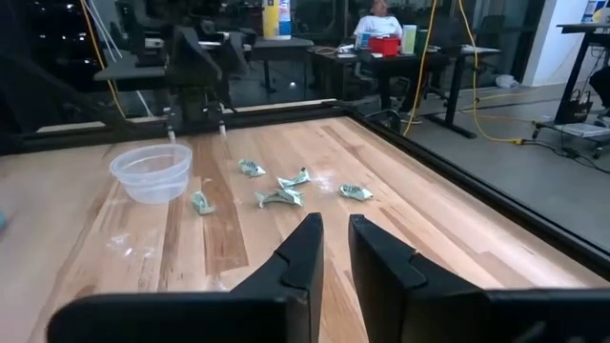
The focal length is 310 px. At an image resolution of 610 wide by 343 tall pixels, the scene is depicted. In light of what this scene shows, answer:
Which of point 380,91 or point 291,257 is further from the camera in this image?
point 380,91

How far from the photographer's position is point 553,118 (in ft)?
10.45

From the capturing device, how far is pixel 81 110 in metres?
0.65

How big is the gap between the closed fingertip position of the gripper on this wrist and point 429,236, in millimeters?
283

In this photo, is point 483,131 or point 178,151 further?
point 483,131

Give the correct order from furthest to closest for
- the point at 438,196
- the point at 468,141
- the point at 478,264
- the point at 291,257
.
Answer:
the point at 468,141
the point at 438,196
the point at 478,264
the point at 291,257

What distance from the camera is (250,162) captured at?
539mm

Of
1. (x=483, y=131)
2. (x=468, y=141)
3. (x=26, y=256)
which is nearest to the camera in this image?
(x=26, y=256)

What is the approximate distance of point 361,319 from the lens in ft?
0.85

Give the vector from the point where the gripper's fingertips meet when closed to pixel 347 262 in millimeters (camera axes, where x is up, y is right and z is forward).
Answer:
(-74, 29, 212)

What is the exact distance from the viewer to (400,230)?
36.9 centimetres

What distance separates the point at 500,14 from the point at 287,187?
15.618 feet

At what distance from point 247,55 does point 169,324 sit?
1.750 ft

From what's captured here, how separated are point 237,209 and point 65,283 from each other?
0.19 m

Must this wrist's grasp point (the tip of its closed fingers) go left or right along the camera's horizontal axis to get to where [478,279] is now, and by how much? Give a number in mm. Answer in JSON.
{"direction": "right", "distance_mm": 154}

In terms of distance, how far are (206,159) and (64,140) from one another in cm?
31.8

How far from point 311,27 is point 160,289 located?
3.33 meters

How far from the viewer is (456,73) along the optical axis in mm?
3046

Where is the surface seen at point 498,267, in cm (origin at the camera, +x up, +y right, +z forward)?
(-9.5, 19.2, 31.0)

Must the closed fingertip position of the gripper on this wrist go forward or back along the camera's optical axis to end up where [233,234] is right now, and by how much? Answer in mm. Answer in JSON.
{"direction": "forward", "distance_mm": 255}

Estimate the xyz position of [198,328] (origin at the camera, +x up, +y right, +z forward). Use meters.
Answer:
(-0.018, -0.013, 0.036)

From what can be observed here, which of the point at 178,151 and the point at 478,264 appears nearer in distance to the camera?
the point at 478,264

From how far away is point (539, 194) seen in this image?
6.547 ft

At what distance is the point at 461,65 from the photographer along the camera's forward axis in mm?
3001

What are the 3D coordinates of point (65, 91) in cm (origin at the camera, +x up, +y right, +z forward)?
(16.6, -49.8, 62.3)

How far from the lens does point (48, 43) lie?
2.92 m

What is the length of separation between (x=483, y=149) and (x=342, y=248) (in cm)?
278.7
